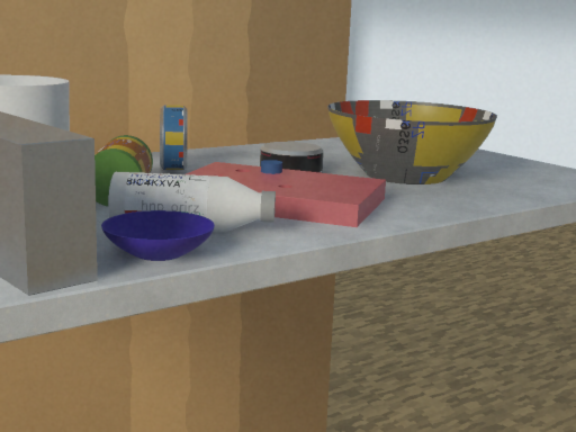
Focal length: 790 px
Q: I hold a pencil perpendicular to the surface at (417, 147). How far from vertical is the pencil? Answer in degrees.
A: 59
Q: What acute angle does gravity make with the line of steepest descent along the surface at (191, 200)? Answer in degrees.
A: 19
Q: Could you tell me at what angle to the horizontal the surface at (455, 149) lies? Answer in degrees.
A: 58
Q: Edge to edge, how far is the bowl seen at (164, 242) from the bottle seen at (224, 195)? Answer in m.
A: 0.005
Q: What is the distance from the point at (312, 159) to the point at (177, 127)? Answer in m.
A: 0.179
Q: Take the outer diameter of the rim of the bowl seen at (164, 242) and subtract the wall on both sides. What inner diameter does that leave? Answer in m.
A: 0.093
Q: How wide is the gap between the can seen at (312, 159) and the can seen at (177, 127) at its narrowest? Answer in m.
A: 0.098
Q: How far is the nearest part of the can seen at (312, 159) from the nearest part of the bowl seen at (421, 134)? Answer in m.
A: 0.027
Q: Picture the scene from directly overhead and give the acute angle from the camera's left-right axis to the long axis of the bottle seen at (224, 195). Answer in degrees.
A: 1
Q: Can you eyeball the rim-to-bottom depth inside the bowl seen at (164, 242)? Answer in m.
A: 0.024
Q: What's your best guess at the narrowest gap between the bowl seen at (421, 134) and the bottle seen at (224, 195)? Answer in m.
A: 0.239
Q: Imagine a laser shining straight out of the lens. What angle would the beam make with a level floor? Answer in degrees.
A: 15
